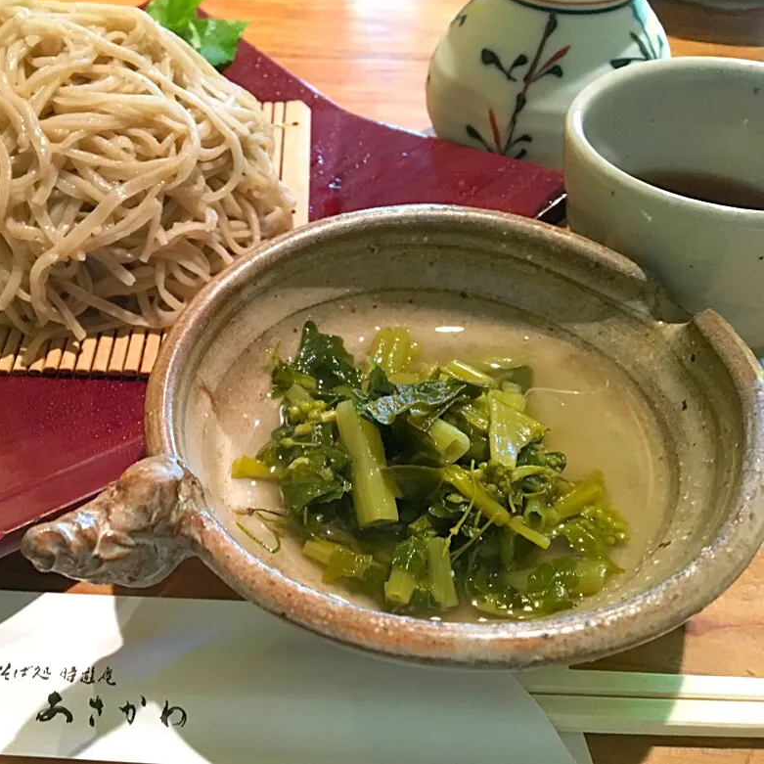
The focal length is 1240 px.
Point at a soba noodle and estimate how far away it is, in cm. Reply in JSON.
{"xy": [71, 171], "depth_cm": 39.8}
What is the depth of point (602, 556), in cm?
31.2
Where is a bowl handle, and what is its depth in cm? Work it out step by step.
Position in the image: (124, 527)
Endpoints: (36, 566), (201, 494)
Apparent size = √((201 − 36)² + (566 − 494)²) = 180 px
True size ≈ 3.9 cm
Distance from the camera = focal length × true size / apparent size = 1240 × 3.9 / 180 = 26.9 cm
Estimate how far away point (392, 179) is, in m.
0.459
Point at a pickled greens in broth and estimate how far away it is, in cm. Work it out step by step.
Position in the image: (429, 483)
Endpoints: (271, 389), (608, 577)
Apparent size = √((608 − 271)² + (577 − 389)²) = 386 px
True size ≈ 9.9 cm
Distance from the camera = focal length × true size / apparent size = 1240 × 9.9 / 386 = 31.8 cm
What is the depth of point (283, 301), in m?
0.358
